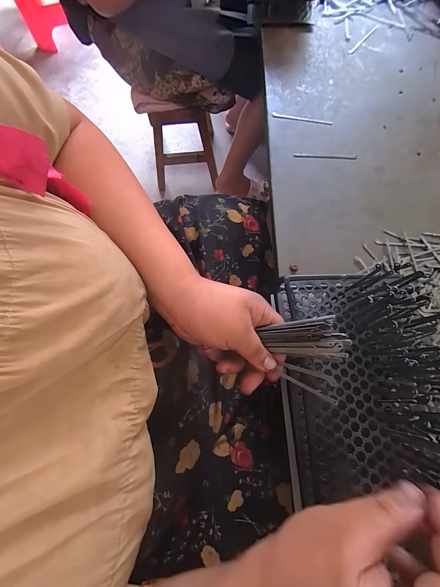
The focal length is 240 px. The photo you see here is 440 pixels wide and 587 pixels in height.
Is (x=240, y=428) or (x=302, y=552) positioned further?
(x=240, y=428)

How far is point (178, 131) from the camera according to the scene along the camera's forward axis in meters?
1.02

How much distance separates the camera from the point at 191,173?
1.00 meters

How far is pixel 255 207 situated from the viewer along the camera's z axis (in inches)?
20.31

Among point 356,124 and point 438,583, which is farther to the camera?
point 356,124

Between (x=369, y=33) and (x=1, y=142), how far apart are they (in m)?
0.78

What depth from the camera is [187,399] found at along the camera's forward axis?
0.29 metres

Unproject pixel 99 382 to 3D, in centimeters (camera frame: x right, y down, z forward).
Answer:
(-9.2, 6.8, 18.5)

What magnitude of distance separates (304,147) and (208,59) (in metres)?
0.39

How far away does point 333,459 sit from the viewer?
0.21 meters

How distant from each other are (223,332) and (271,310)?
5.8cm

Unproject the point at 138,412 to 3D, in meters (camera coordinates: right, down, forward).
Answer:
(-0.067, 0.098, 0.198)

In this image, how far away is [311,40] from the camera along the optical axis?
0.53 metres

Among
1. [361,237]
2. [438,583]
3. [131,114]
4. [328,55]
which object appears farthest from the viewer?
[131,114]

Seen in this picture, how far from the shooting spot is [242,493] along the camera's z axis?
0.34 metres

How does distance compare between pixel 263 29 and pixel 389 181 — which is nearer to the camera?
pixel 389 181

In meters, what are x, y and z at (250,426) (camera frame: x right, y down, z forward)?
(0.051, 0.225, 0.408)

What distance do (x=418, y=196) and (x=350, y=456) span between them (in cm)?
42.7

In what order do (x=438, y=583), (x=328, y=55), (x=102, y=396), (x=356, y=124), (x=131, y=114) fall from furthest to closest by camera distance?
1. (x=131, y=114)
2. (x=328, y=55)
3. (x=356, y=124)
4. (x=102, y=396)
5. (x=438, y=583)

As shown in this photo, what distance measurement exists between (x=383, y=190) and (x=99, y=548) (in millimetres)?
558

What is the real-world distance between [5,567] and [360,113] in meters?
0.69

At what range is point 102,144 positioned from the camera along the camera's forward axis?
0.25 meters

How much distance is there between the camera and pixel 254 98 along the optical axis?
0.68m
